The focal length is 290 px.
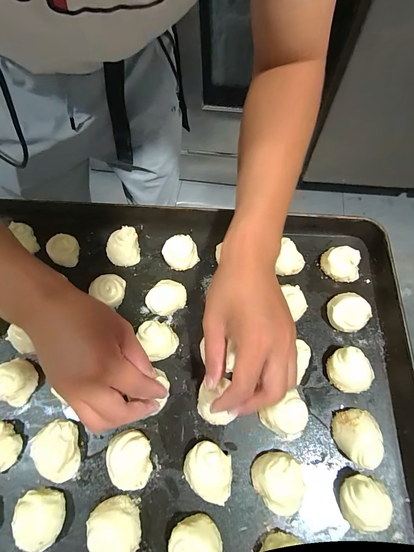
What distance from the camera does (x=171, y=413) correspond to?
302mm

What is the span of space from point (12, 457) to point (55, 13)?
0.403m

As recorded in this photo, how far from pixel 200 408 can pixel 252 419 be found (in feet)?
0.183

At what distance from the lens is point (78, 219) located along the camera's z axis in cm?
40.9

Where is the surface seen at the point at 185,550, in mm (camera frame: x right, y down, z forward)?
(-18, 223, 231)

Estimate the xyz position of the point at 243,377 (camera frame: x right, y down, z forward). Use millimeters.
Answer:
(28, 78, 220)

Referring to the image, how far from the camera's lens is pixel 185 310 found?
34.8 centimetres

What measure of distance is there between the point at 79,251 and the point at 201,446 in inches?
11.13

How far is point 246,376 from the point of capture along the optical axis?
21.9 centimetres

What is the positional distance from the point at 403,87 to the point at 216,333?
1228 mm

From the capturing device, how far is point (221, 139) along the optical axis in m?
1.289

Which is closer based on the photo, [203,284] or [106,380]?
[106,380]

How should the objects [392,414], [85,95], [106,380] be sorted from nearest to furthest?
[106,380], [392,414], [85,95]

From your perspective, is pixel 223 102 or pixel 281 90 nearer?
pixel 281 90

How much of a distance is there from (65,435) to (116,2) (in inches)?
15.15

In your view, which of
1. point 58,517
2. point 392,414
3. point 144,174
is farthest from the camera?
point 144,174

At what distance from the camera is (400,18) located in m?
0.899

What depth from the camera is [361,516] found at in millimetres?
240

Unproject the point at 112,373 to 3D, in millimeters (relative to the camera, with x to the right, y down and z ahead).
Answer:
(-76, 78, 229)

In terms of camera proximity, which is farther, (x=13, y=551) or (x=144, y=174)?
(x=144, y=174)

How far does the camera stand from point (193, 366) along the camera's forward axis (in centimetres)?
32.0

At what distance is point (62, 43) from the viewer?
264 mm

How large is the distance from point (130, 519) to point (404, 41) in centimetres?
140.6
